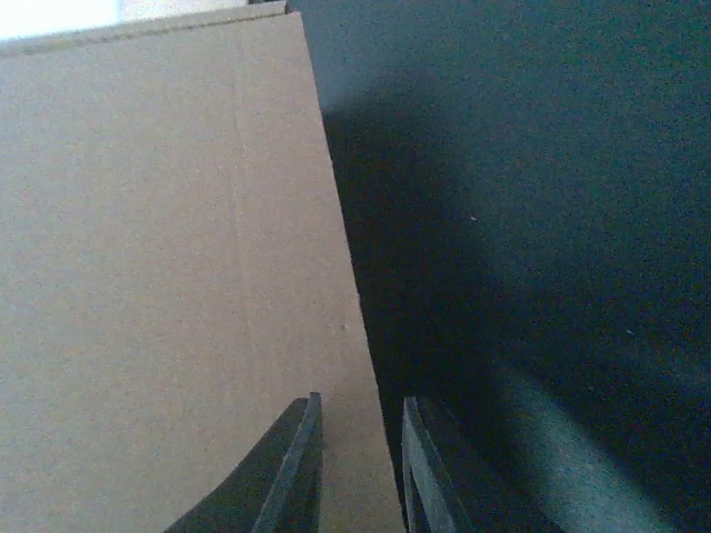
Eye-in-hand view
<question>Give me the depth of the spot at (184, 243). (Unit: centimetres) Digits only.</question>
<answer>10.7</answer>
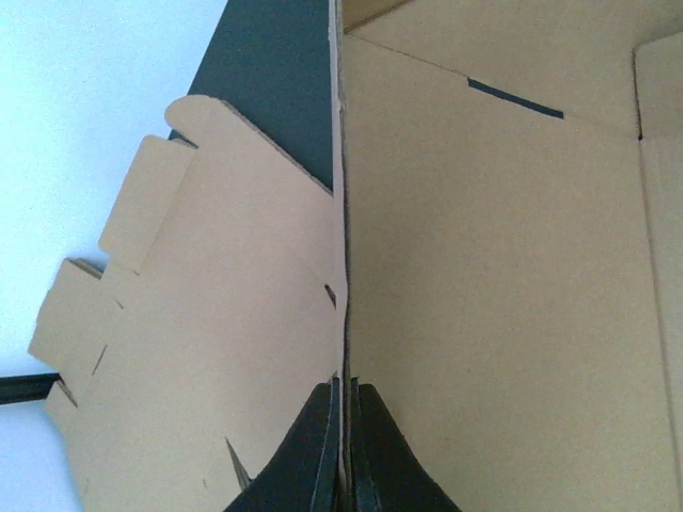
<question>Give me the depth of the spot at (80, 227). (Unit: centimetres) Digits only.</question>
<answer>57.5</answer>
